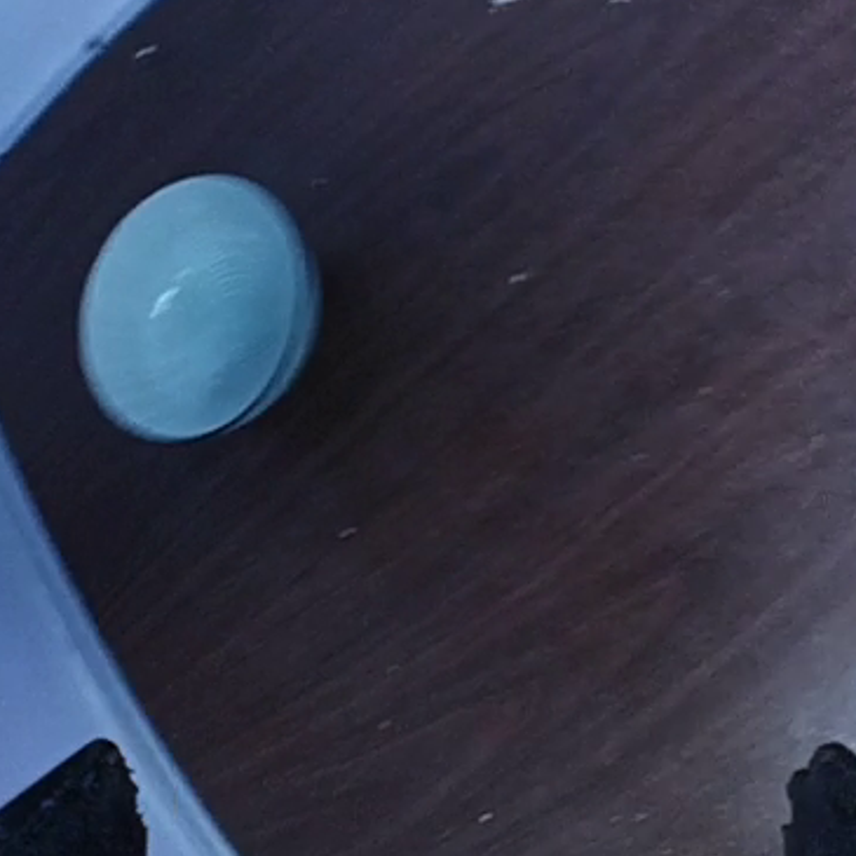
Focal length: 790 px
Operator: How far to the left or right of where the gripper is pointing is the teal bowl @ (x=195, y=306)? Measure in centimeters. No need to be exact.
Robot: Left by 12 cm
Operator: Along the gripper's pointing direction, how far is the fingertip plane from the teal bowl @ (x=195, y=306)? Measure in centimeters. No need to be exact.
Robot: Around 27 cm
